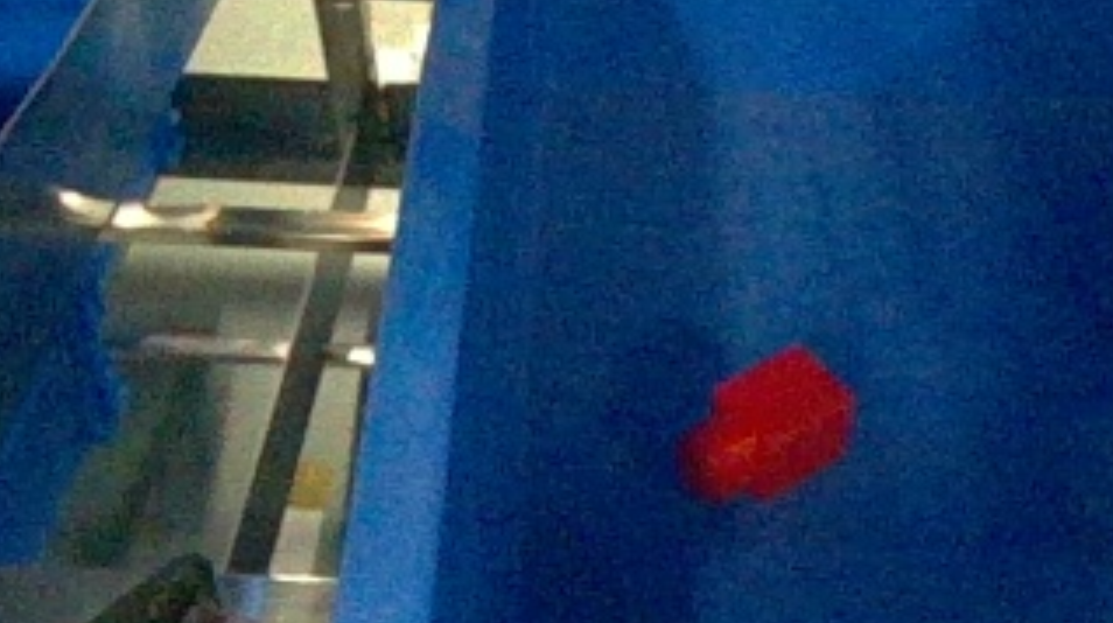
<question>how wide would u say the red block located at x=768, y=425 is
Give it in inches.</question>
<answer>About 1.7 in</answer>
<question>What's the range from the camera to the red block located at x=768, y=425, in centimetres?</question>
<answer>About 46.4 cm</answer>
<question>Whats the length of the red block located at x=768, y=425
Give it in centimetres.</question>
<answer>About 6.4 cm</answer>
